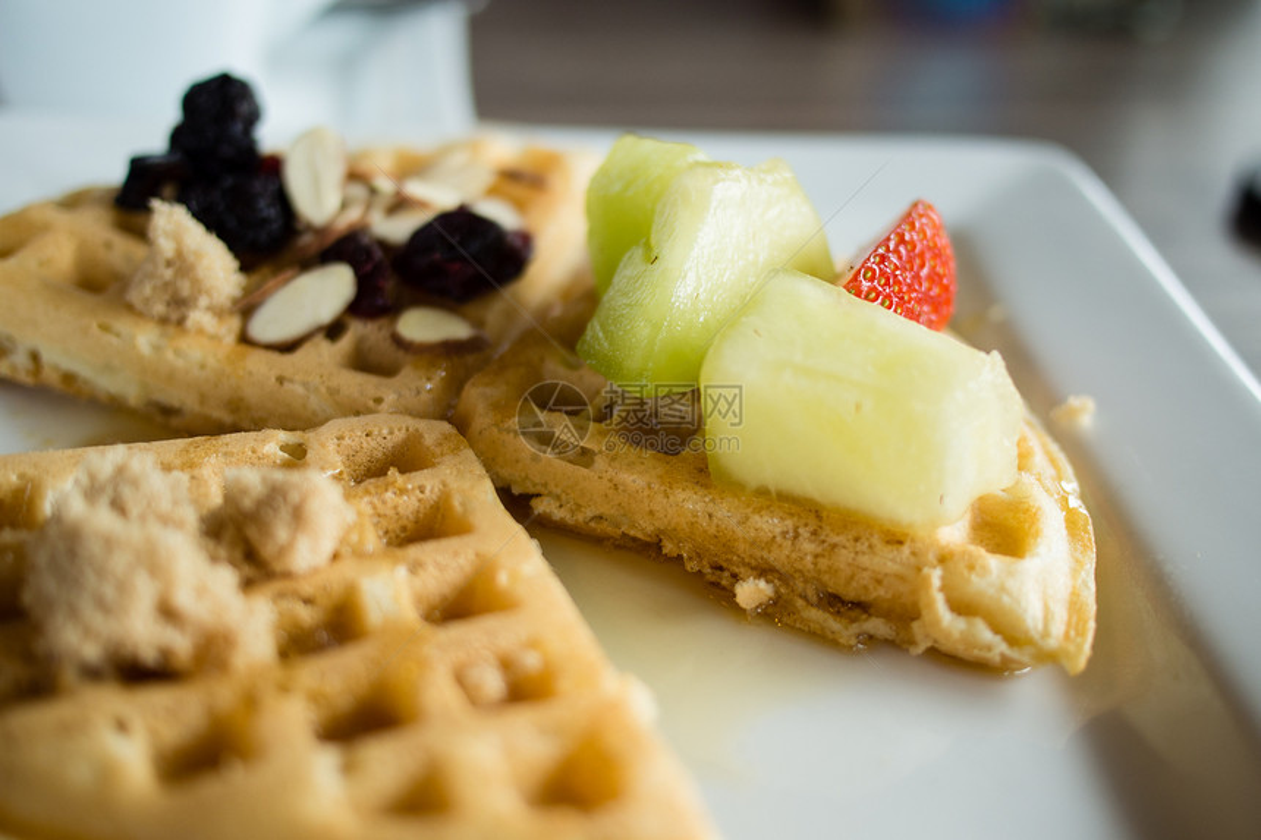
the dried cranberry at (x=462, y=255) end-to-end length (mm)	20
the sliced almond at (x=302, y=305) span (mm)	18
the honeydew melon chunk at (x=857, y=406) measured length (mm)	37
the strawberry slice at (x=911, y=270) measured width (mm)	15
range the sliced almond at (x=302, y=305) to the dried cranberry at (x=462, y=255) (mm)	23
